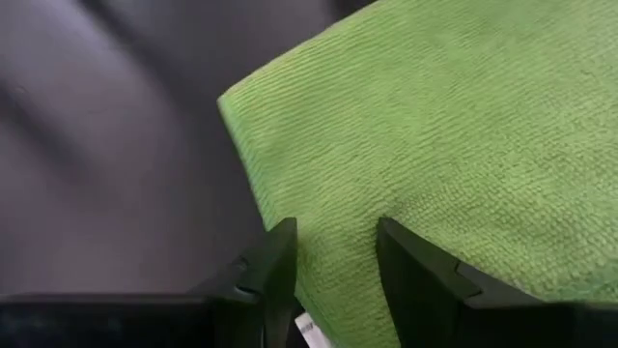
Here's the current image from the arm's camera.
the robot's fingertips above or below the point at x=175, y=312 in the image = above
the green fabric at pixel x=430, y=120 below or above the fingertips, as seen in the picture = above
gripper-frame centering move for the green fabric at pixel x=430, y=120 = right 4cm and up 3cm
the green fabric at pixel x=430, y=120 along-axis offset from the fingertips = 2cm
